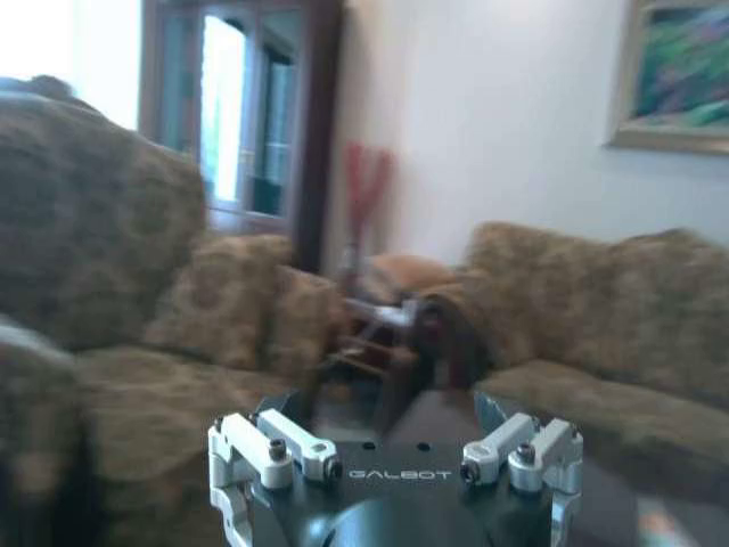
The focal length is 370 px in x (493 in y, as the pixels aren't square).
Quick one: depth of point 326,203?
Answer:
2.77 m
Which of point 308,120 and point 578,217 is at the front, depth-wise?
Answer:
Point 578,217
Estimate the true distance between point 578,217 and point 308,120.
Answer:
1.72 m
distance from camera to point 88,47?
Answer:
2.63 m
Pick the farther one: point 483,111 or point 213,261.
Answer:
Point 483,111
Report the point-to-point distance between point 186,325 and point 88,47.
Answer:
2.46 m
